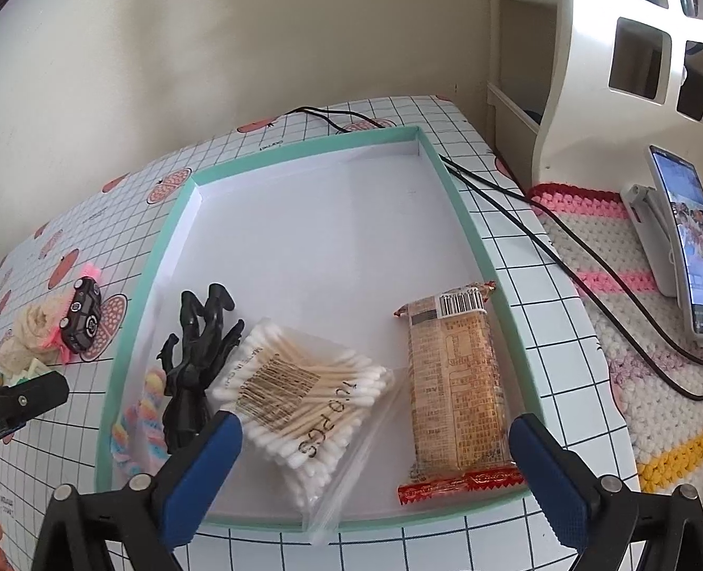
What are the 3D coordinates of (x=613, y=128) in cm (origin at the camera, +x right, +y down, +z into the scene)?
(21.6, -14.5, 18.3)

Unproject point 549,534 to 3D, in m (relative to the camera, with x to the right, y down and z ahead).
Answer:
(0.094, 0.116, 0.097)

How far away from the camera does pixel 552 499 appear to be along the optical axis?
5.9cm

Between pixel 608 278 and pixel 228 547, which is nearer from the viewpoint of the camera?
pixel 228 547

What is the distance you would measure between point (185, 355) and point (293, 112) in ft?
1.315

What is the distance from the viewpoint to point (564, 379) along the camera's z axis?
0.478 ft

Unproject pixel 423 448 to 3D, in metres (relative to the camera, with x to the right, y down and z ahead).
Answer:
(0.030, 0.069, 0.122)

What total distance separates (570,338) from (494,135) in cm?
44.5

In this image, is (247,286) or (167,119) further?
(167,119)

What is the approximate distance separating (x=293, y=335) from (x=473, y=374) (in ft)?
0.306

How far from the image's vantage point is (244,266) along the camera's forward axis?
0.234m

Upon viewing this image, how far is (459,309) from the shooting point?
151mm

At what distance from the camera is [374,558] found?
0.353 feet

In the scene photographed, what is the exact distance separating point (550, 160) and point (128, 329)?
359mm

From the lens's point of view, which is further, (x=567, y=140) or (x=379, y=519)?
(x=567, y=140)

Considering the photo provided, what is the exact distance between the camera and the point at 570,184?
23.3 centimetres

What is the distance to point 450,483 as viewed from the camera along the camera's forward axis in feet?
0.358

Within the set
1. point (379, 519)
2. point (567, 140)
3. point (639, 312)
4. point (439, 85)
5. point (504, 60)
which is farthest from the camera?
point (439, 85)

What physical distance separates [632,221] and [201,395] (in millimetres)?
360

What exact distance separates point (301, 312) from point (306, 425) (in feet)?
0.293

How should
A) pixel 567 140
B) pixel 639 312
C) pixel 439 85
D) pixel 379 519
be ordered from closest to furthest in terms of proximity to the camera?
pixel 379 519 → pixel 639 312 → pixel 567 140 → pixel 439 85

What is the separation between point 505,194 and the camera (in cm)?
24.8

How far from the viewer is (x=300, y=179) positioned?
295 millimetres
